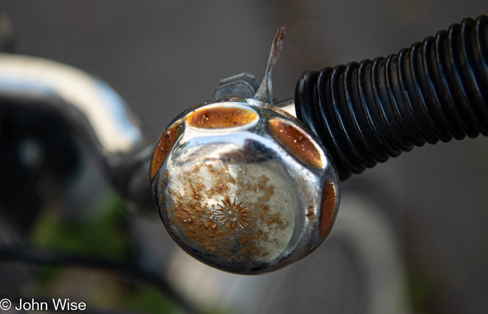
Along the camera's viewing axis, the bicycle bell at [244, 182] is 16.0 centimetres out.
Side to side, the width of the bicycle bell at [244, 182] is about 5.4 centimetres.
